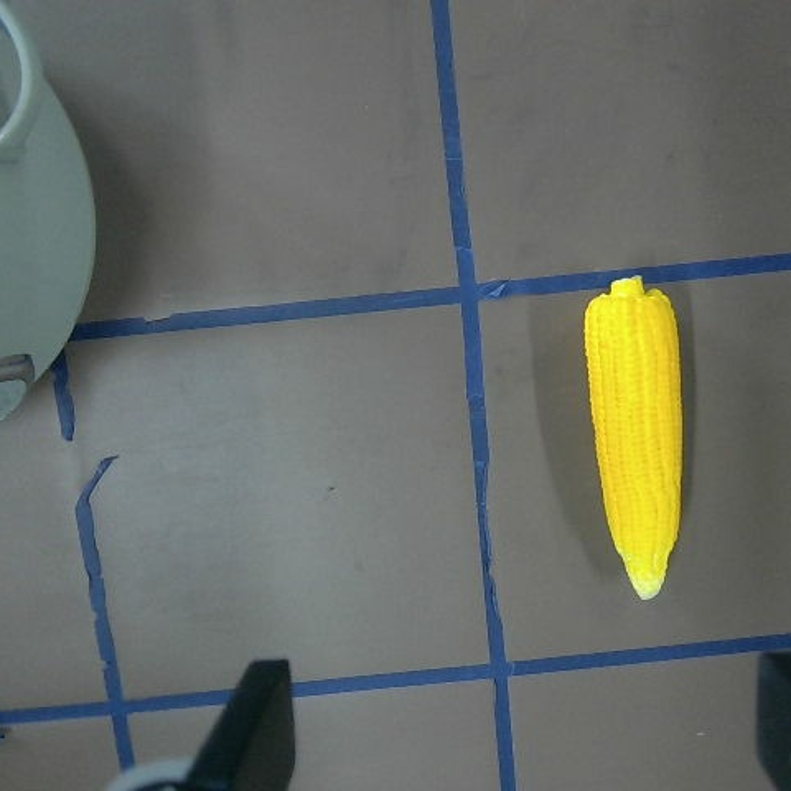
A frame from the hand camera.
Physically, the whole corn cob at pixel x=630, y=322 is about 7.4 inches in length.
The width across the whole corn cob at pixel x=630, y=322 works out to 1.8 inches.
